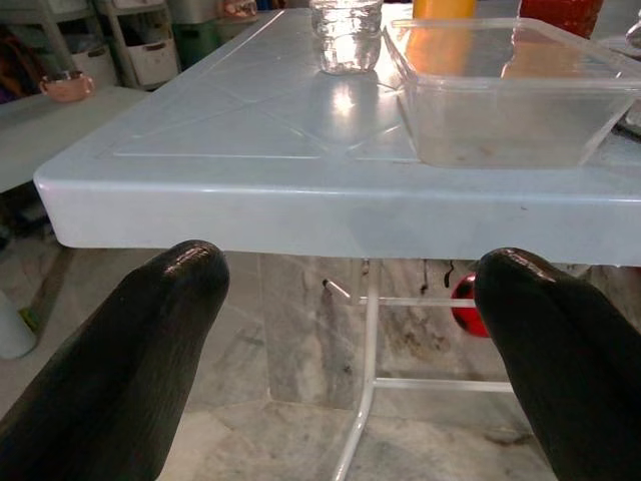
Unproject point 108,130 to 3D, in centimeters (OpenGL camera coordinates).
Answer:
(-14.5, 7.3, -27.5)

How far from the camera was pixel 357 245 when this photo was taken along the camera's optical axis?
206 millimetres

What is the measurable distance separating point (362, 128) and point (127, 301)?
217mm

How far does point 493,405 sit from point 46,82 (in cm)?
147.4

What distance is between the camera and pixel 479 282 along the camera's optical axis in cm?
10.0

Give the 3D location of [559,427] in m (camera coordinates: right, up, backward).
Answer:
(0.043, -0.034, -0.073)

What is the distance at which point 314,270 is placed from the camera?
1.244m

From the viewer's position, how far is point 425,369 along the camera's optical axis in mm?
948

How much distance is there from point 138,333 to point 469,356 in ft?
3.323

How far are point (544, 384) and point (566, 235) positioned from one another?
0.142 meters

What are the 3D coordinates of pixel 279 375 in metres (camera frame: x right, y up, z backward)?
(-0.101, -0.326, -0.965)

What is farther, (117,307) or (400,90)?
(400,90)

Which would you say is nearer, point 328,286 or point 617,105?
point 617,105

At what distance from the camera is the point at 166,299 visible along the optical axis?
7.3 centimetres

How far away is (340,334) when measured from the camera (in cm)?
105.5

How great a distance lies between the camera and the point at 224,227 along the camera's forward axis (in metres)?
0.211

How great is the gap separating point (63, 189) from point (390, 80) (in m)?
0.264

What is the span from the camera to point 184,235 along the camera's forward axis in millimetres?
215

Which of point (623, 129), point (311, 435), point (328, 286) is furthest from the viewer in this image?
point (328, 286)

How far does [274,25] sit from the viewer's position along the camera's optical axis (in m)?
0.653

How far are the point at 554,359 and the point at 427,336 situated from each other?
39.27 inches

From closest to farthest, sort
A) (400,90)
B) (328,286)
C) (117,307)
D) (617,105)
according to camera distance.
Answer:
(117,307), (617,105), (400,90), (328,286)

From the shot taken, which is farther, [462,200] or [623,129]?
[623,129]
